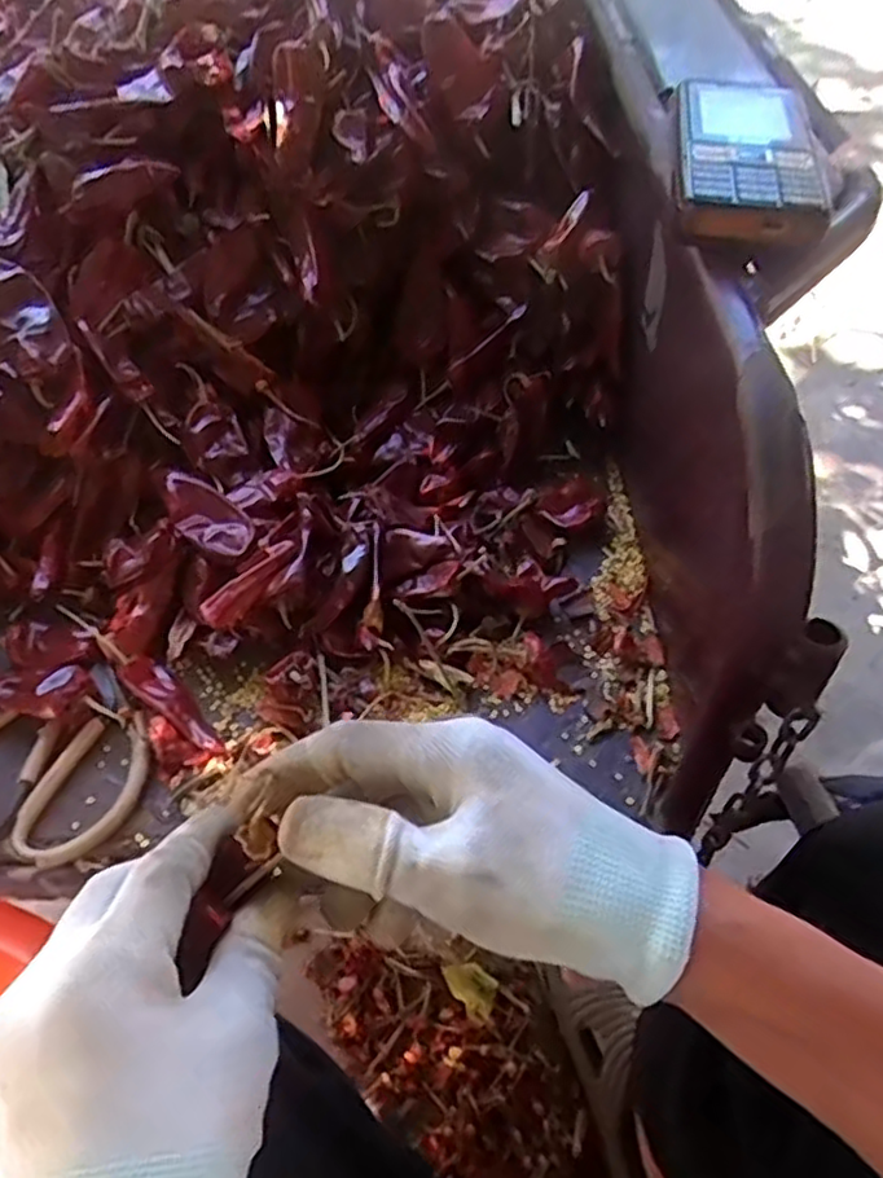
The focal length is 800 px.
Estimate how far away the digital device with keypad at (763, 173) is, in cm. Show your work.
Endpoints: (754, 84), (754, 245)
Real span ≈ 7.1 cm
Span in the image = 245 - 84 = 161 px
Distance from the camera = focal length × real span / span in the image = 800 × 7.1 / 161 = 35.3 cm
